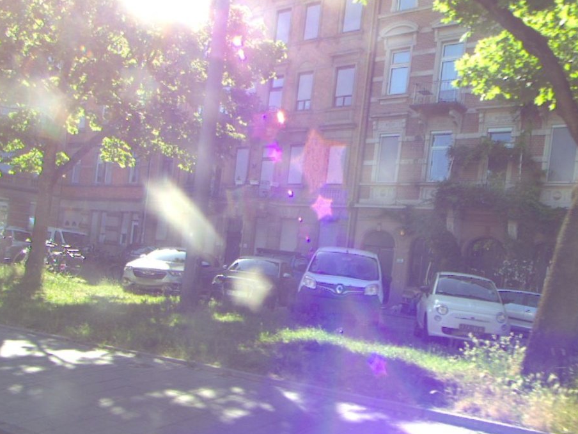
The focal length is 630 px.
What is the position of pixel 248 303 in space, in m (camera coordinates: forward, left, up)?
(14.76, 0.94, -1.94)

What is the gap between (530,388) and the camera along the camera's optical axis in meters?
6.87

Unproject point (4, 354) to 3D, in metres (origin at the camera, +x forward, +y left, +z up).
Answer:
(7.71, 3.44, -1.61)

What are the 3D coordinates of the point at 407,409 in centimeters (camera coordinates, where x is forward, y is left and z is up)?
(619, -121, -188)

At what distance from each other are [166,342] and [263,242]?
24208 mm

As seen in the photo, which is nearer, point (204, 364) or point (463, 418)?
point (463, 418)

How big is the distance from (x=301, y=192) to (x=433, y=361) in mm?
23097

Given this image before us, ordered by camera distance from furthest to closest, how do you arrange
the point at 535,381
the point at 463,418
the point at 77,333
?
the point at 77,333
the point at 535,381
the point at 463,418

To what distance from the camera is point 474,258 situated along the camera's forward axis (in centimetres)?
2507

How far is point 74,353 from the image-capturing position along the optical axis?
819 cm

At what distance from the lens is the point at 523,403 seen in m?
6.43

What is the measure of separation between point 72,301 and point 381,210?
57.6 ft

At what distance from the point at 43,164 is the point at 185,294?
673cm

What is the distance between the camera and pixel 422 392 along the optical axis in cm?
672

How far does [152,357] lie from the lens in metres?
8.16

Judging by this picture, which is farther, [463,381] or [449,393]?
[463,381]

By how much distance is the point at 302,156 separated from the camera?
31961 millimetres

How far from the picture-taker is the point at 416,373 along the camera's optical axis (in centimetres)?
776

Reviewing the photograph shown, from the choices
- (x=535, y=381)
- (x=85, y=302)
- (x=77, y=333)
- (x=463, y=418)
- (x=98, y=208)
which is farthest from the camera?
(x=98, y=208)

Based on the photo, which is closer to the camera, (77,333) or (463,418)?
(463,418)

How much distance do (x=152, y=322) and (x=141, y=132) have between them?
18.7 feet

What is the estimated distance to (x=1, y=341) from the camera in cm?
850

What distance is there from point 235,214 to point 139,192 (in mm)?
9004
